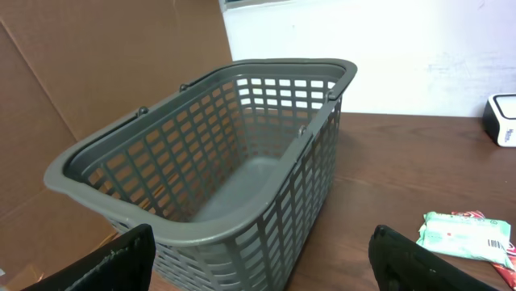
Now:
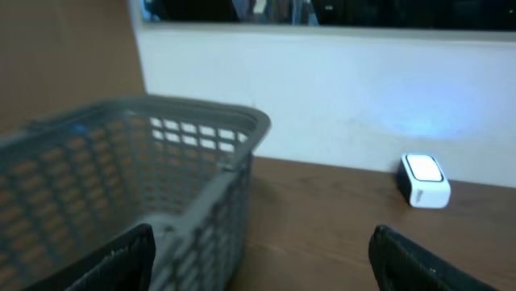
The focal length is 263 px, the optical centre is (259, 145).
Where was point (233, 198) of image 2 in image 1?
[331, 126]
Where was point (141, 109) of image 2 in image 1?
[245, 71]
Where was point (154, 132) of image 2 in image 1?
[255, 89]
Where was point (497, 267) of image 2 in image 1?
out of view
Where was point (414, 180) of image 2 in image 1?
[502, 119]
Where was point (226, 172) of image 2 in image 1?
[330, 101]
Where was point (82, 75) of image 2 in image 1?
[191, 52]
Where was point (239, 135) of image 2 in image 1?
[328, 83]
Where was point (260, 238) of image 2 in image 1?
[346, 175]
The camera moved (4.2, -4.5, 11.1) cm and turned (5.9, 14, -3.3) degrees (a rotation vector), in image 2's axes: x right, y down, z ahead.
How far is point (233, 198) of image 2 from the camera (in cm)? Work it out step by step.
Match in image 1: (331, 126)
Lens distortion: small
Corrected for the turn = (331, 126) rotated by (-5.9, -14, 3.3) degrees = (265, 156)
Parallax in y = 156 − 198 = -42 px
Pixels from centre = 156 − 145 = 11 px
Depth = (focal length × move down − pixels from centre × move ahead) ÷ parallax = (263 × (-4.5) − 11 × 11.1) ÷ (-42) = (-1183.5 − 122.1) ÷ (-42) = -1305.6 ÷ (-42) = 31.1 cm
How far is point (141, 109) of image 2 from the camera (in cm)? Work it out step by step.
Match in image 1: (245, 71)
Lens distortion: small
Corrected for the turn = (245, 71) rotated by (-5.9, -14, 3.3) degrees = (183, 95)
Parallax in x = 183 − 141 = 42 px
Pixels from centre = 183 − 259 = -76 px
Depth = (focal length × move right − pixels from centre × move ahead) ÷ parallax = (263 × 4.2 − (-76) × 11.1) ÷ 42 = (1104.6 − (-843.6)) ÷ 42 = 1948.2 ÷ 42 = 46.4 cm
